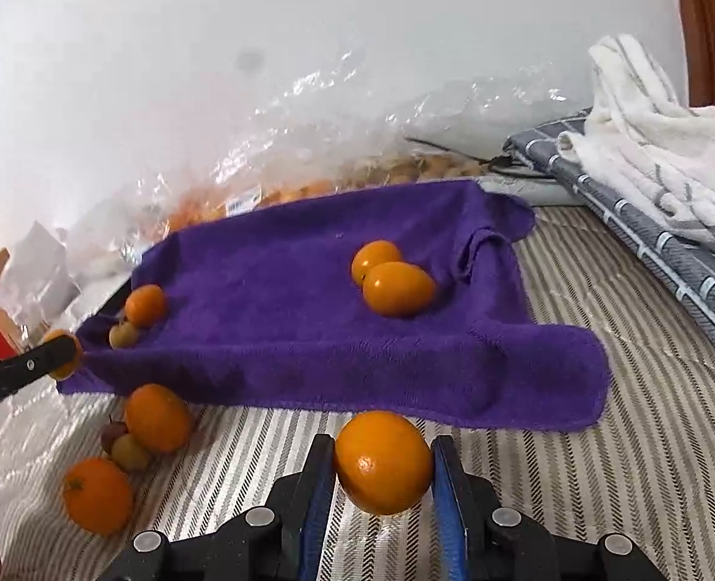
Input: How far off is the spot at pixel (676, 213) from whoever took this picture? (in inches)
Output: 6.8 inches
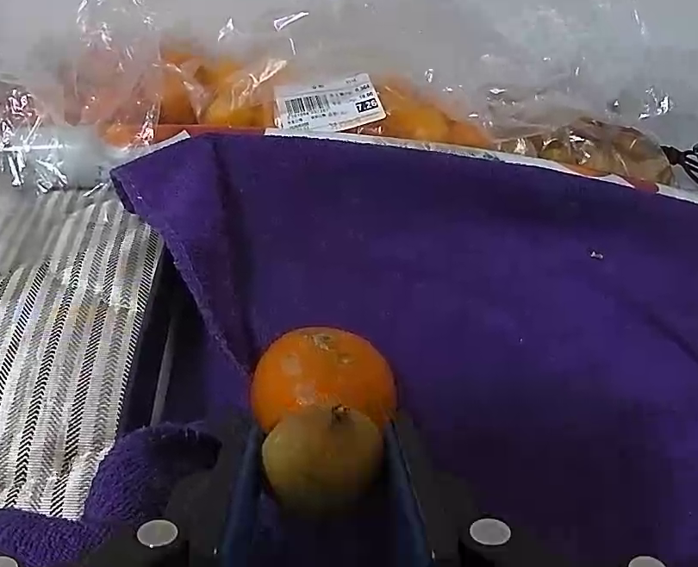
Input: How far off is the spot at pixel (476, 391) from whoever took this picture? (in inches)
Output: 7.1 inches
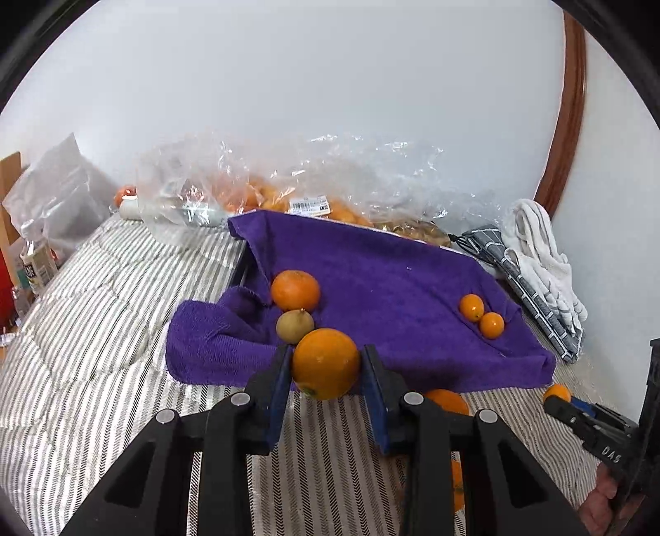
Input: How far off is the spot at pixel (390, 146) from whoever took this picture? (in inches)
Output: 14.2 inches
